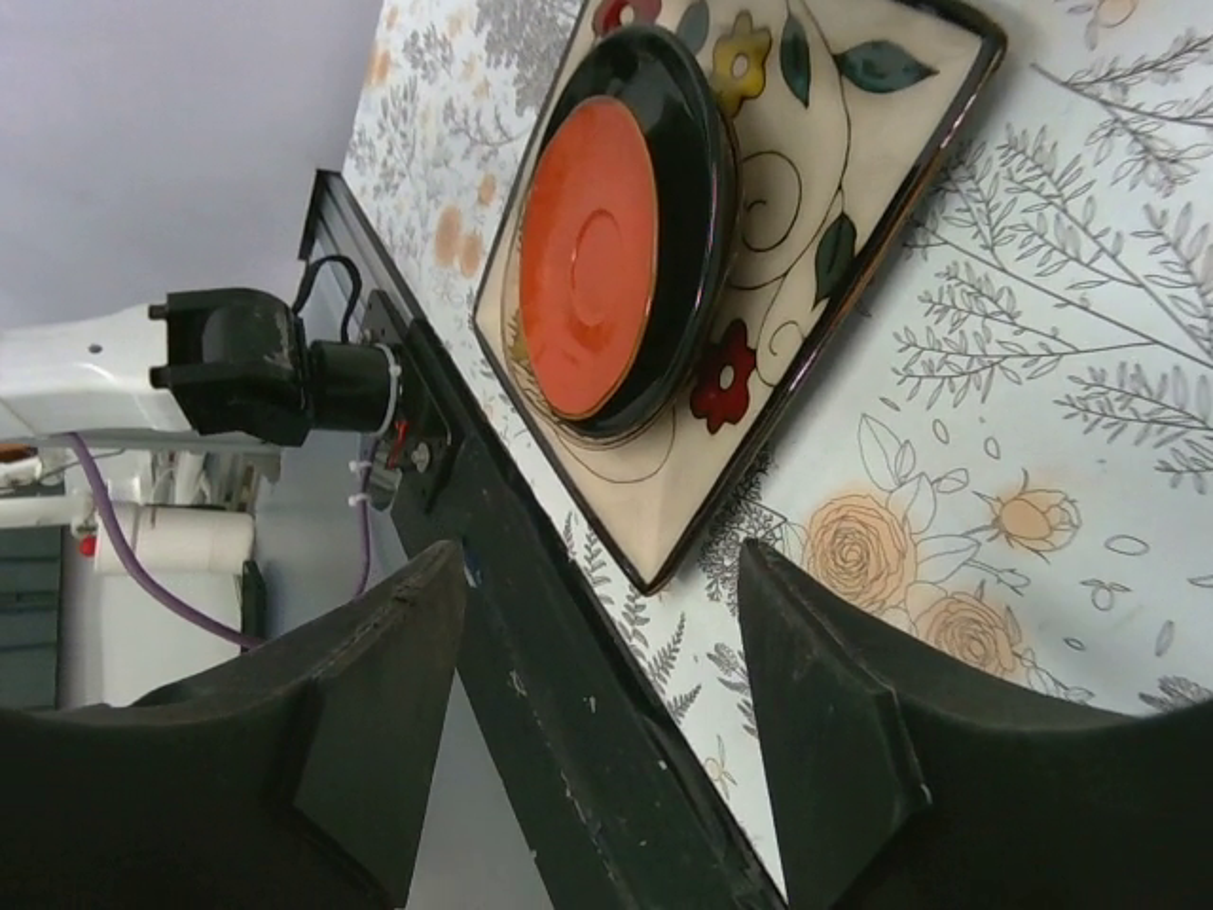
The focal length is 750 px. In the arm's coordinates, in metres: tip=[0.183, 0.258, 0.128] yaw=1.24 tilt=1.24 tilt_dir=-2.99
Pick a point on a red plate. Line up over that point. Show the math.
Red plate: at (588, 256)
Where the gripper would land: (915, 558)
Offset right in the picture ≈ -0.112 m
Offset up in the picture ≈ 0.120 m
Picture right, in the arm's axes = (cos(yaw), sin(yaw)) = (cos(1.24), sin(1.24)) = (0.325, 0.946)
Picture up, in the arm's axes = (-sin(yaw), cos(yaw)) = (-0.946, 0.325)
Move = offset right × picture right + offset up × picture up = -0.112 × (0.325, 0.946) + 0.120 × (-0.946, 0.325) = (-0.150, -0.067) m
New position = tip + move = (0.183, 0.258) + (-0.150, -0.067) = (0.033, 0.191) m
Length of the move = √((-0.150)² + (-0.067)²) = 0.164 m
Lined up already (within 0.02 m)? 0.164 ≥ 0.02, so no
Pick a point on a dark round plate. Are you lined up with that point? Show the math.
Dark round plate: at (641, 67)
Where the gripper would land: (915, 558)
Offset right in the picture ≈ -0.061 m
Offset up in the picture ≈ 0.167 m
Picture right, in the arm's axes = (cos(yaw), sin(yaw)) = (cos(1.24), sin(1.24)) = (0.325, 0.946)
Picture up, in the arm's axes = (-sin(yaw), cos(yaw)) = (-0.946, 0.325)
Move = offset right × picture right + offset up × picture up = -0.061 × (0.325, 0.946) + 0.167 × (-0.946, 0.325) = (-0.178, -0.003) m
New position = tip + move = (0.183, 0.258) + (-0.178, -0.003) = (0.005, 0.255) m
Length of the move = √((-0.178)² + (-0.003)²) = 0.178 m
Lined up (within 0.02 m)? 0.178 ≥ 0.02, so no
